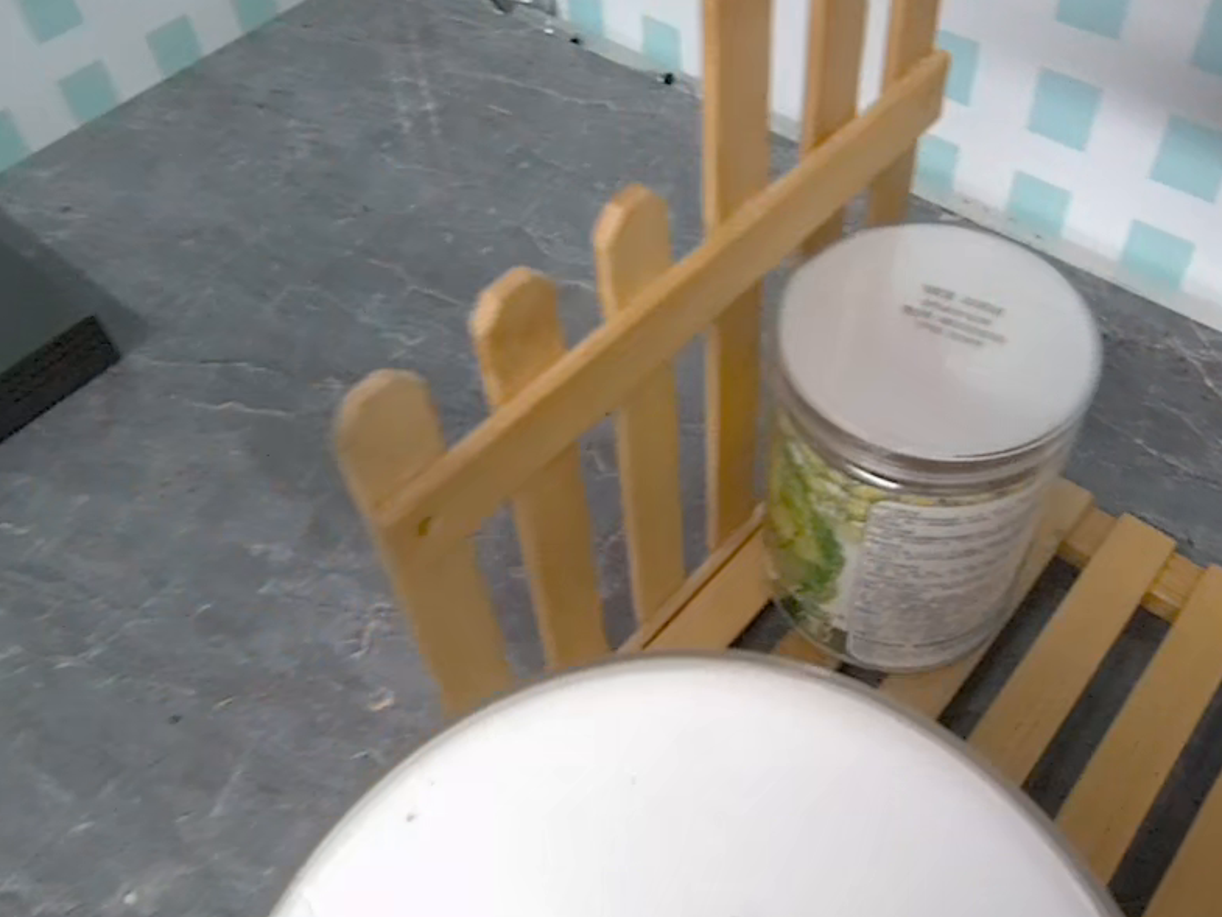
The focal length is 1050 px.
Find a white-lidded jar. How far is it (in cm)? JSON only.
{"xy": [936, 337], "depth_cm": 27.7}
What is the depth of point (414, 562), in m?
0.227
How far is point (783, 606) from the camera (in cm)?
34.4
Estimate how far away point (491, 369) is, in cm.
22.4
